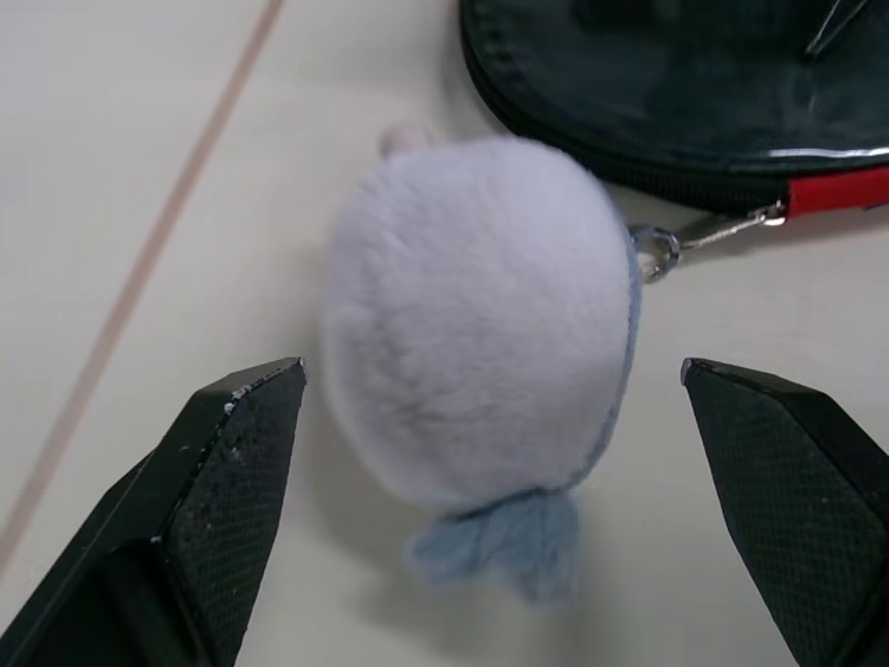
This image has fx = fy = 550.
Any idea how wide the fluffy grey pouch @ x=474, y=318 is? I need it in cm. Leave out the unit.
5.8
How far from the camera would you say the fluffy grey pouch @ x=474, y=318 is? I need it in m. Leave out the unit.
0.095
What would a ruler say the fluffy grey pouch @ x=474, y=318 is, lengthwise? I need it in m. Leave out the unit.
0.091
